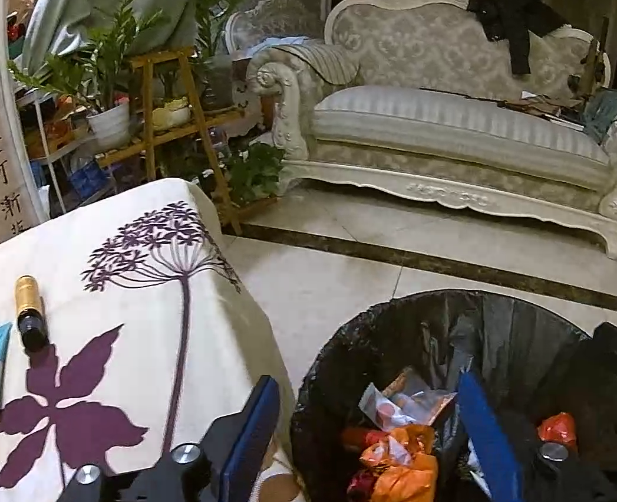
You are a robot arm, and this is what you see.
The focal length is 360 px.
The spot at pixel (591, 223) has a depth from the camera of 118 cm.
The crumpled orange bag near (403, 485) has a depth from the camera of 18 cm.
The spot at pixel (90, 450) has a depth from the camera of 13 cm.
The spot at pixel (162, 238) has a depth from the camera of 28 cm.
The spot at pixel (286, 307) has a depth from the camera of 110 cm.
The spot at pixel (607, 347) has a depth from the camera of 11 cm.
